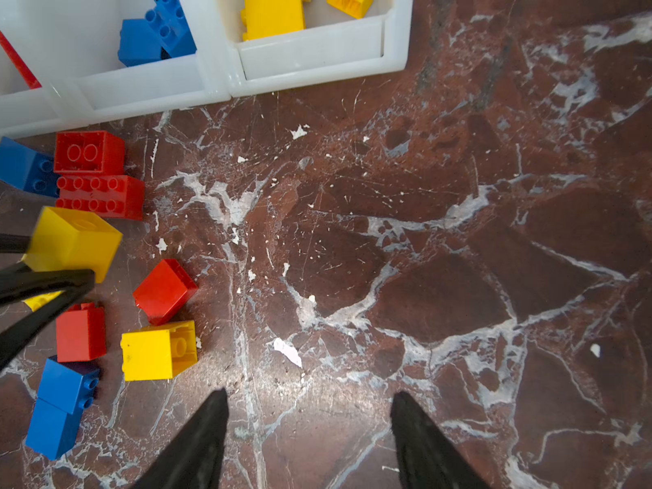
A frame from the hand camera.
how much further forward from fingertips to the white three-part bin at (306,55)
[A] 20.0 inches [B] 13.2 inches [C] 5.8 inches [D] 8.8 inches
[C] 5.8 inches
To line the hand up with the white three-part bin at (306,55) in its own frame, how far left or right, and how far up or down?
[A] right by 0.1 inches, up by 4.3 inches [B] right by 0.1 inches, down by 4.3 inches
[A] right by 0.1 inches, up by 4.3 inches
